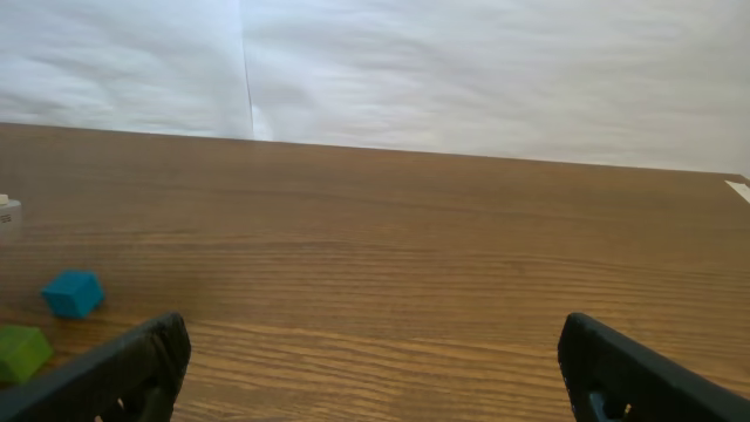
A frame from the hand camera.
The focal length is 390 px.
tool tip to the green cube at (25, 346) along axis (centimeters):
11
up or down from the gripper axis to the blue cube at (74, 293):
down
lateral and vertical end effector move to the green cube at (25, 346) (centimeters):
left 24, down 13
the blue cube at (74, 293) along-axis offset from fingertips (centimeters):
16
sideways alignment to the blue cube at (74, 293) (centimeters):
left 24
